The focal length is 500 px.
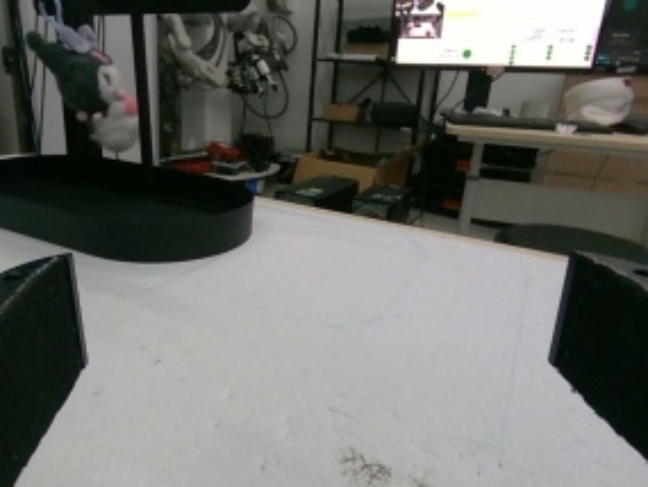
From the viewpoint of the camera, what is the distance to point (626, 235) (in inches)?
70.19

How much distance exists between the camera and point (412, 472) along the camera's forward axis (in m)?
0.18

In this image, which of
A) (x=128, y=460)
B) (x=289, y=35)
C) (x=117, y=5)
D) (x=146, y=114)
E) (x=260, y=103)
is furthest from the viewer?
(x=260, y=103)

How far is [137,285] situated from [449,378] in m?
0.19

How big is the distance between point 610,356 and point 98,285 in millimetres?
280

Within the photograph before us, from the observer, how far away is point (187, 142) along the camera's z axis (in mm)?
3309

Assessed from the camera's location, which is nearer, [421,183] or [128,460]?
[128,460]

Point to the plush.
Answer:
(89, 87)

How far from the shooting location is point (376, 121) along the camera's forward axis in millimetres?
3020

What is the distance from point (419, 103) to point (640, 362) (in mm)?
2990

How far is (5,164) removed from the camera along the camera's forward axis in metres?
0.48

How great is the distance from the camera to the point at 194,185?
1.541 feet

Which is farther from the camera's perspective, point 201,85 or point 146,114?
point 201,85

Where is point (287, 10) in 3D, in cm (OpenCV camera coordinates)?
(-24.3, -151.6, 322.6)

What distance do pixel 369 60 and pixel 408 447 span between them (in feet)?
9.80

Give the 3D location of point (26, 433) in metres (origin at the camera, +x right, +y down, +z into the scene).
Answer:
(-0.044, 0.028, 0.068)

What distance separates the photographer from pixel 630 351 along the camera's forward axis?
0.276ft

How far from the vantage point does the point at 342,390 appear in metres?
0.22
